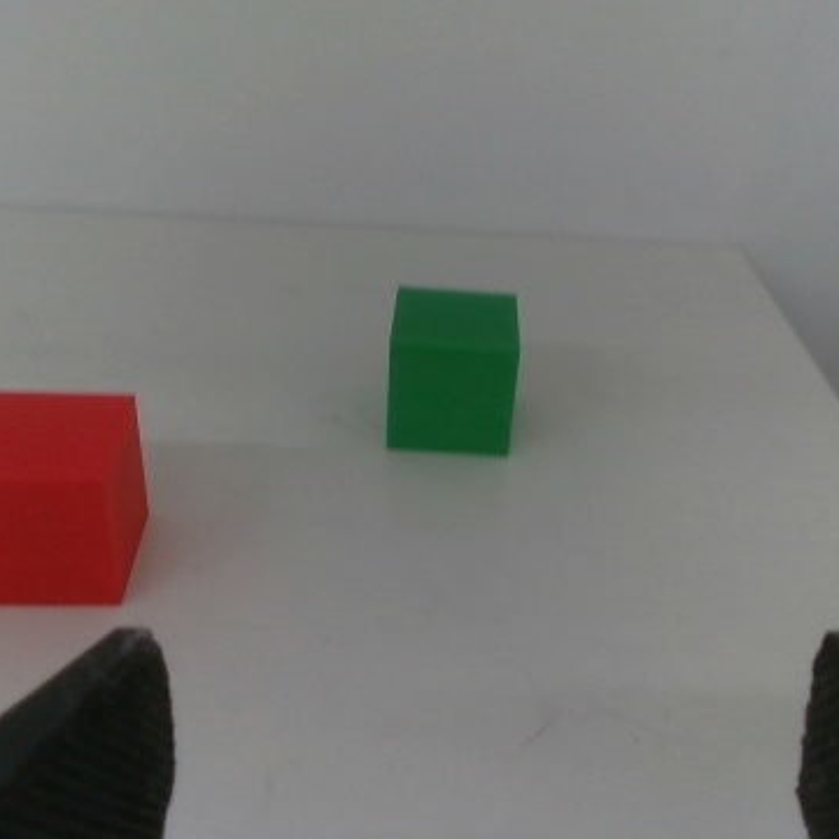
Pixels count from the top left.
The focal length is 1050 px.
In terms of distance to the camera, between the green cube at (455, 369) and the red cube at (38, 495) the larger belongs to the green cube.
